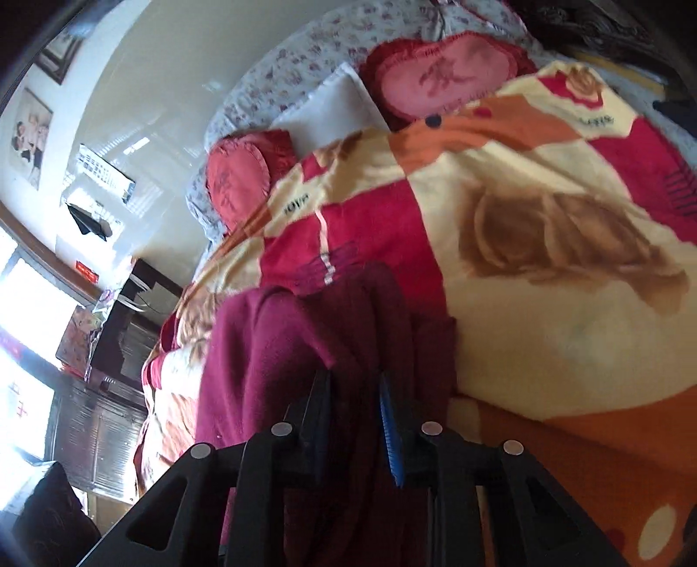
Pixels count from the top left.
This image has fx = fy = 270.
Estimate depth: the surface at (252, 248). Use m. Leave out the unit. 0.420
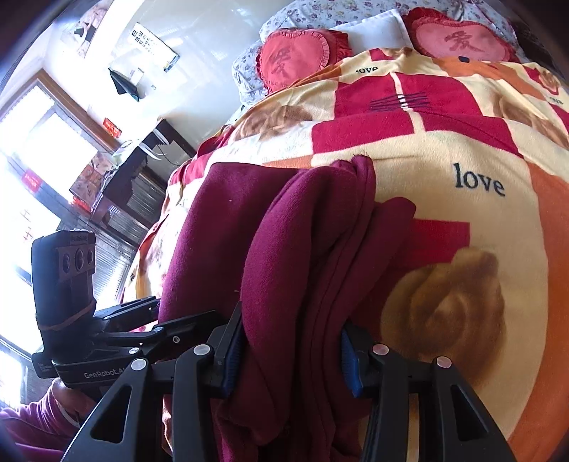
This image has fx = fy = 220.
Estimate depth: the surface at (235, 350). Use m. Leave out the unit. 0.084
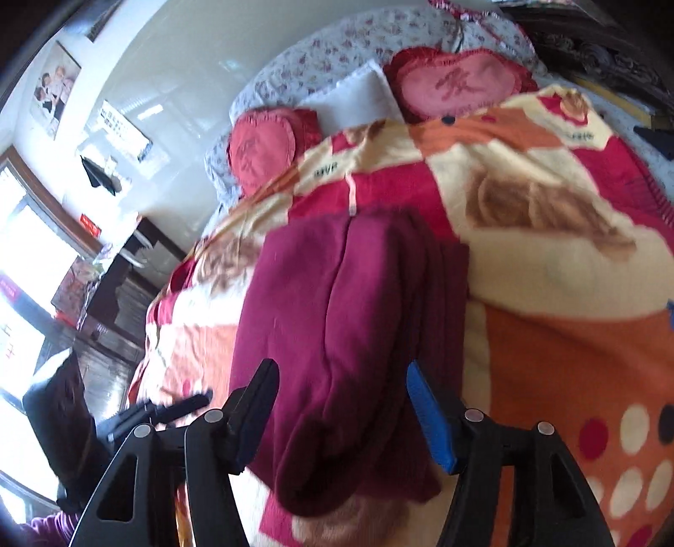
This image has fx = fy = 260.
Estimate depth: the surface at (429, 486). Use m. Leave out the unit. 0.138
